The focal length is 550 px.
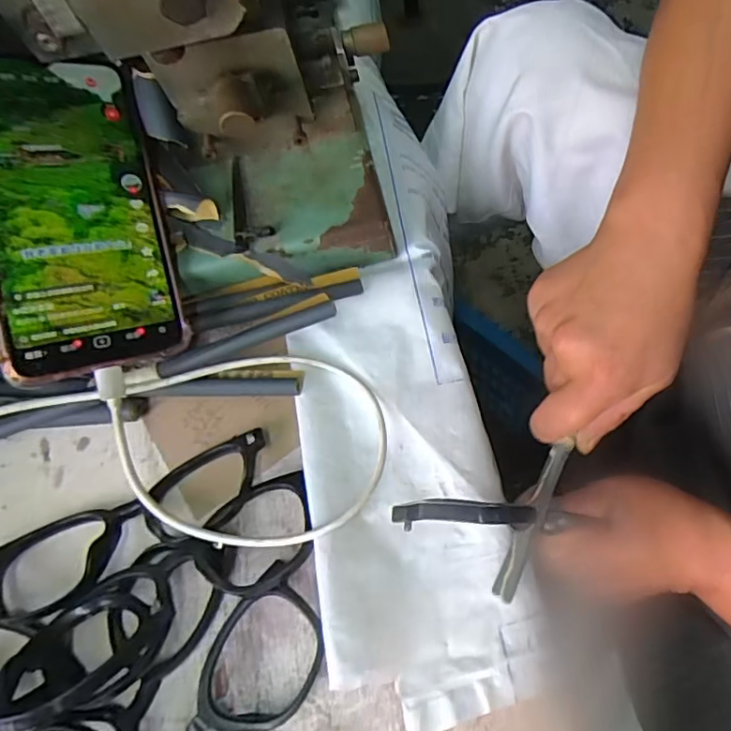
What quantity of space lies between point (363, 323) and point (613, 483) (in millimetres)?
166

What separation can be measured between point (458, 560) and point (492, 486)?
3.9 centimetres

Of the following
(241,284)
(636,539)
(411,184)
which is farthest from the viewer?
(411,184)

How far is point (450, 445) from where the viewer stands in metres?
0.302

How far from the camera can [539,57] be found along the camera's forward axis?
33.2 cm

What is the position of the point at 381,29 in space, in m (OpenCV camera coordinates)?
(0.010, -0.208, 0.317)

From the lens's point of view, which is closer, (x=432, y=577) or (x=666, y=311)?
(x=666, y=311)

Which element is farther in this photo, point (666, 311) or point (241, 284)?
point (241, 284)

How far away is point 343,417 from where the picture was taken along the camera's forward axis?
32.0 cm

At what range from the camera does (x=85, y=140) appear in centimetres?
30.3

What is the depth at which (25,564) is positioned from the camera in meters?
0.330

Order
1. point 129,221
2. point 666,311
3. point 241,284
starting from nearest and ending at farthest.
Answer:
point 666,311, point 129,221, point 241,284

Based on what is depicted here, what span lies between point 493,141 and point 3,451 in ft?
1.173

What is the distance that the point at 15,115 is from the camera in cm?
28.9

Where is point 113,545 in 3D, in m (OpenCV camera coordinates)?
(-0.118, 0.084, 0.315)

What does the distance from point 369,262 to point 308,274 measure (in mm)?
38

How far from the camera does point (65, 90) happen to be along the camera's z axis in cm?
29.9

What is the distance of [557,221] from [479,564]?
246 mm

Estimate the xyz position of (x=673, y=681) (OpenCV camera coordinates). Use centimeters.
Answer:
(22.1, 22.1, 39.6)

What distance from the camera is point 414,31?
1.346 meters

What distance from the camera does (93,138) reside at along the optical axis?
0.304 m

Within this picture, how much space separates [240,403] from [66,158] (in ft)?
0.508

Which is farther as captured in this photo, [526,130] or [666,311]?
[526,130]
